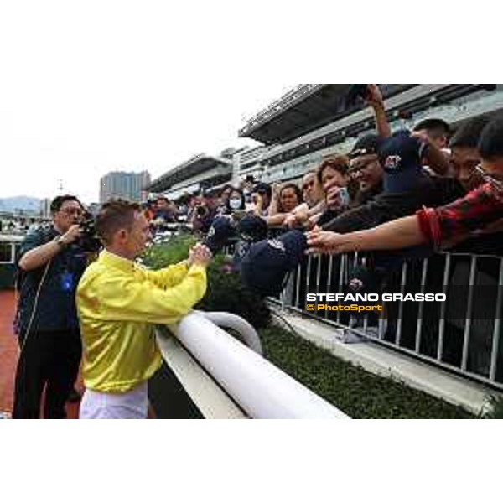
Estimate depth: the yellow racing silk jacket. In centimetres, please. Leave out the unit. 399
Give the depth of the black baseball cap at pixel (x=401, y=162) relative to the camera. In centimetres, please. Leave out the unit. 343
will need to grip the yellow racing silk jacket, how wide is it
In centimetres, please. Leave out the unit. 43
Would the black baseball cap at pixel (x=401, y=162) make it through a 30 centimetres-wide passage? (Y/N) Y
